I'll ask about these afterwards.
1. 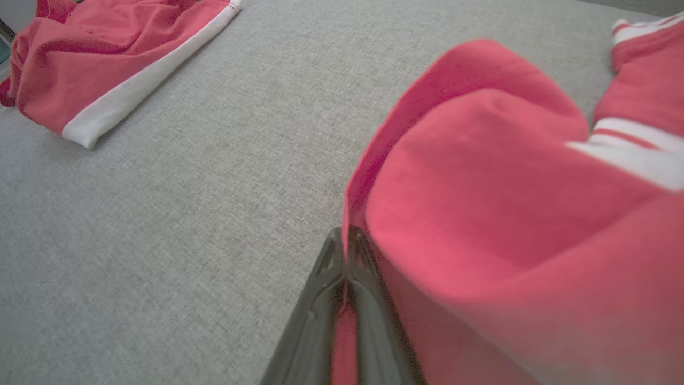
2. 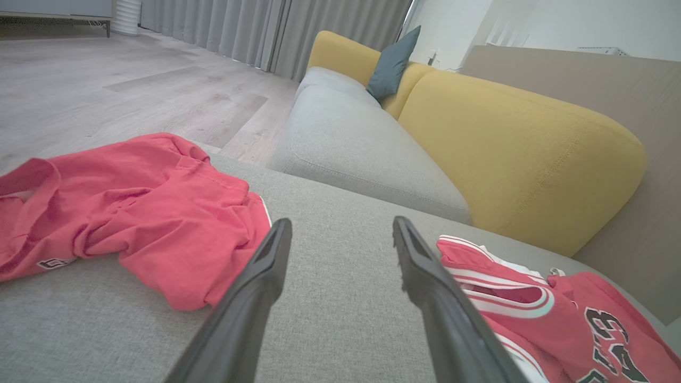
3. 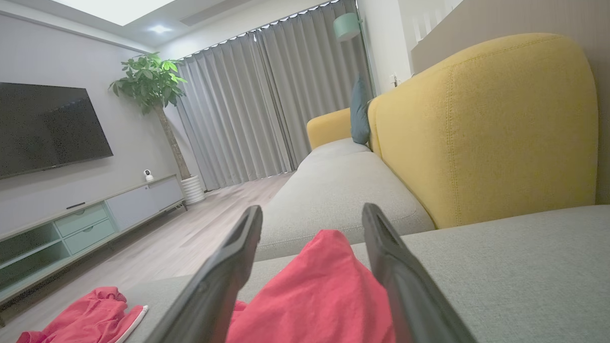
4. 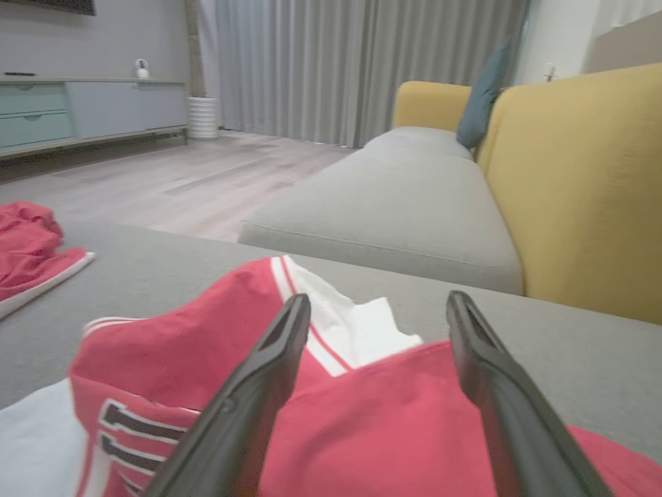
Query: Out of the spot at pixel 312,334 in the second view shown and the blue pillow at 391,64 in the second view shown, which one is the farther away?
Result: blue pillow at 391,64 in the second view shown
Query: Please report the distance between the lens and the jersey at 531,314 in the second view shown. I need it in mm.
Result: 244
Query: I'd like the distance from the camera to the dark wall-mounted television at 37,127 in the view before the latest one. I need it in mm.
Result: 2048
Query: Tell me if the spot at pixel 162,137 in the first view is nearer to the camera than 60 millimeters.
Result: no
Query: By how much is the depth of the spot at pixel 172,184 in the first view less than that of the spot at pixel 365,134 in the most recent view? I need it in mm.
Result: 3568
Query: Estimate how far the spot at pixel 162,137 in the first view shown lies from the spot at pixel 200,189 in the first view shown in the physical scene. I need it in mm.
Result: 53
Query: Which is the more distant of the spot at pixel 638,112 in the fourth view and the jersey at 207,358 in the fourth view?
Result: spot at pixel 638,112 in the fourth view
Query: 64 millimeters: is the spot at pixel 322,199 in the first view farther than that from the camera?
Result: yes
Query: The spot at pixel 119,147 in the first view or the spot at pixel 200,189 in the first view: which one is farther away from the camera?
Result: spot at pixel 119,147 in the first view
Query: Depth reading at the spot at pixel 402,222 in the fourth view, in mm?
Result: 661
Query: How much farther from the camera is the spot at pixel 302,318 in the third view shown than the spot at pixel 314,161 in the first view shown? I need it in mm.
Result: 106
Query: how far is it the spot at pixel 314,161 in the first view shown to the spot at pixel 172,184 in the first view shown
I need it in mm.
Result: 71
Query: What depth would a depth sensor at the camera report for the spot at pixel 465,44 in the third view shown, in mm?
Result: 964
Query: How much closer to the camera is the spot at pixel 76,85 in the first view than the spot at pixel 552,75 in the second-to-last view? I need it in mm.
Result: 301
